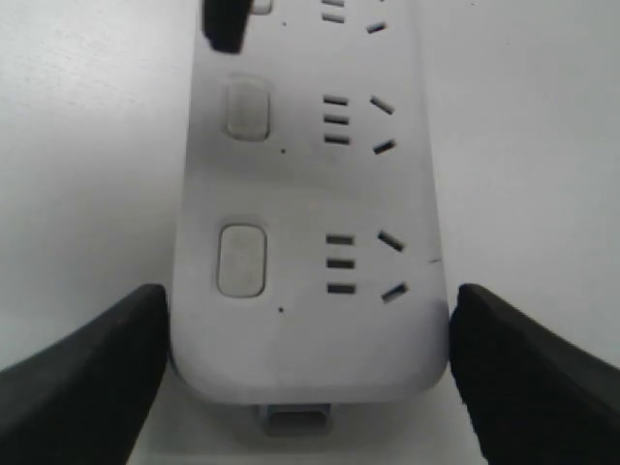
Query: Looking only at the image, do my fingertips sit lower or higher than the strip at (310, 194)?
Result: The fingertips are lower in the image.
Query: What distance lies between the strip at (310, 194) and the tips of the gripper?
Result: About 3.7 cm from the strip at (310, 194).
